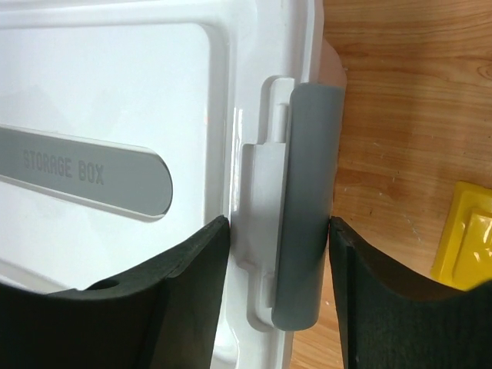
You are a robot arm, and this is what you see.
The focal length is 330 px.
Does the hand's line of travel pass the white lid at a distance of 2.9 centimeters or less?
No
Left or right: where is the grey latch near (317, 99) relative to the jaws?
Right
Would the white lid remain out ahead of the end effector after it moves 2 centimeters forward?
Yes
